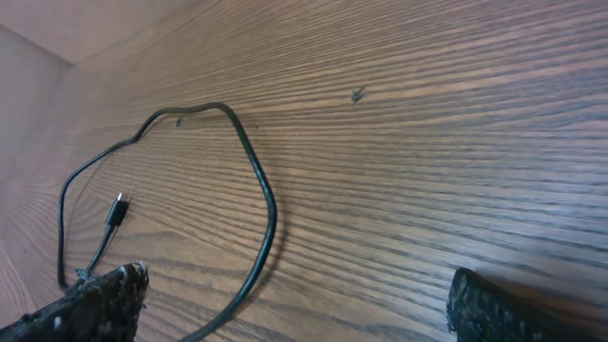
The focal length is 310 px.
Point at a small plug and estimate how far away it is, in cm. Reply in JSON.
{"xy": [119, 208], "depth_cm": 27.6}
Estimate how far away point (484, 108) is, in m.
0.122
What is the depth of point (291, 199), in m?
0.166
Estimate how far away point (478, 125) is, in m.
0.121
